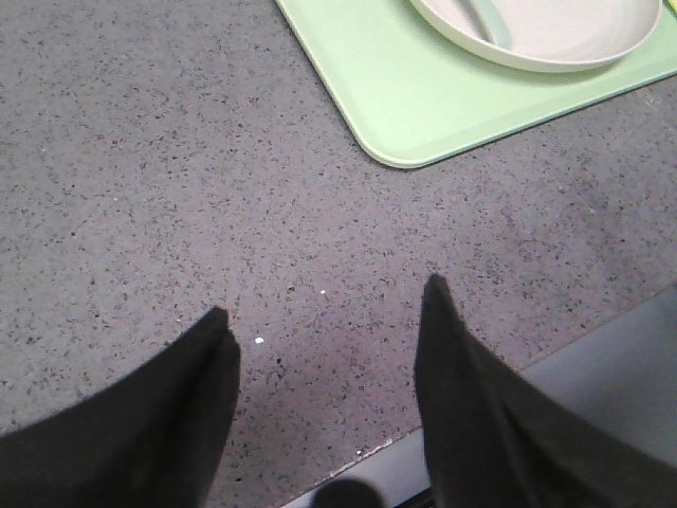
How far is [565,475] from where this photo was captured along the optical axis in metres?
0.065

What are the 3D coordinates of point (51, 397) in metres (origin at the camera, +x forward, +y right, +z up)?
(0.260, -0.143, -0.083)

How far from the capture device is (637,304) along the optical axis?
0.324m

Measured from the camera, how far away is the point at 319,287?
0.304 metres

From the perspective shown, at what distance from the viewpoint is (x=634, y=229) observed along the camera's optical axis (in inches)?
13.79

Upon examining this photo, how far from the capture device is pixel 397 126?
363 mm

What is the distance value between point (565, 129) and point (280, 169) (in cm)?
21.2

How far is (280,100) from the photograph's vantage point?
14.35 inches

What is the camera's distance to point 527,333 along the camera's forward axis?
1.004 ft

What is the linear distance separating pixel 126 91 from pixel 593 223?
1.066 feet

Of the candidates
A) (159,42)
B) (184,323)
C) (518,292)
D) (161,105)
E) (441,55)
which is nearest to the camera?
(184,323)

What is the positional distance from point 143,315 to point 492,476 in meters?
0.242

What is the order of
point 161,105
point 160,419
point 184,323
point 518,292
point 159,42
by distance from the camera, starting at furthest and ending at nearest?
1. point 159,42
2. point 161,105
3. point 518,292
4. point 184,323
5. point 160,419

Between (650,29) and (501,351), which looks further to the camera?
(650,29)

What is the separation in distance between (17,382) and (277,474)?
0.451 feet

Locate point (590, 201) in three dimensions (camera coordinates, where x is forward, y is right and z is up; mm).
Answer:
(356, 171, 20)

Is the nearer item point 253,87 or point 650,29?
point 253,87

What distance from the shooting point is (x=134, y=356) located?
27.4cm

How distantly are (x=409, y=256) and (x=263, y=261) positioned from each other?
0.293 ft

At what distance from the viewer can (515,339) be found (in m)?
0.304

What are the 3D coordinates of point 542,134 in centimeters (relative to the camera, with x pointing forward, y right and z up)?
(37.9, 14.7, 6.9)

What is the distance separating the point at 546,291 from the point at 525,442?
267 millimetres
